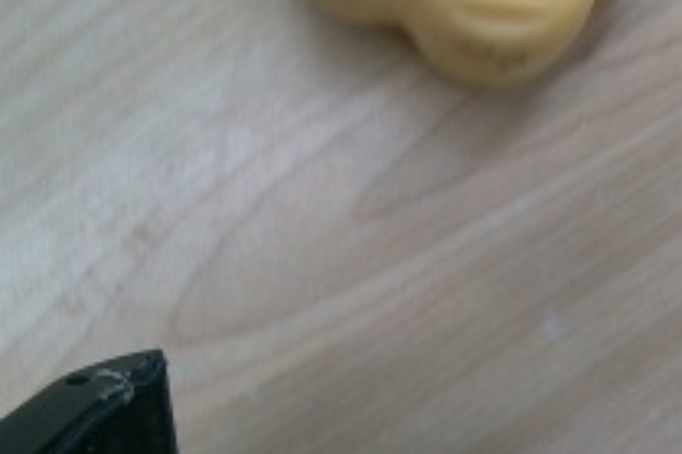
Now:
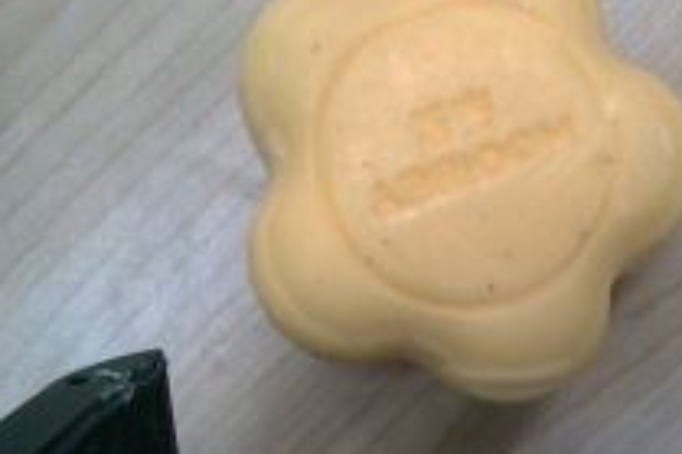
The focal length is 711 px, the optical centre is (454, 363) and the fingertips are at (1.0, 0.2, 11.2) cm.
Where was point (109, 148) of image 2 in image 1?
out of view
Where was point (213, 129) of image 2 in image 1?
out of view
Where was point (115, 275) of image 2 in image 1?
out of view
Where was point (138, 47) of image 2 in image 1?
out of view
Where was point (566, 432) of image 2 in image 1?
[534, 164]
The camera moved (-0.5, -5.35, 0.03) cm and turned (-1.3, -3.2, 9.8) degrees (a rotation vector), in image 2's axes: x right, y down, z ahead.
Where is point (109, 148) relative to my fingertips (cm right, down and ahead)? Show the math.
In image 1: out of view, so can't triangulate
Depth by eye: about 11.8 cm
Right of the camera = (x - centre x) * depth / focal length = (109 - 454) * 11.8 / 711 = -5.7 cm
Down from the camera = (y - centre y) * depth / focal length = (148 - 363) * 11.8 / 711 = -3.6 cm
Offset = (right, down, depth) - fingertips = (-5.7, -3.6, 11.8) - (1.0, 0.2, 11.2) = (-6.7, -3.8, 0.6) cm
Between the fingers? no
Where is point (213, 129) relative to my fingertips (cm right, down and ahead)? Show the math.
In image 1: out of view, so can't triangulate
Depth by eye: about 11.9 cm
Right of the camera = (x - centre x) * depth / focal length = (213 - 454) * 11.9 / 711 = -4.0 cm
Down from the camera = (y - centre y) * depth / focal length = (129 - 363) * 11.9 / 711 = -3.9 cm
Offset = (right, down, depth) - fingertips = (-4.0, -3.9, 11.9) - (1.0, 0.2, 11.2) = (-5.0, -4.1, 0.7) cm
Between the fingers? no
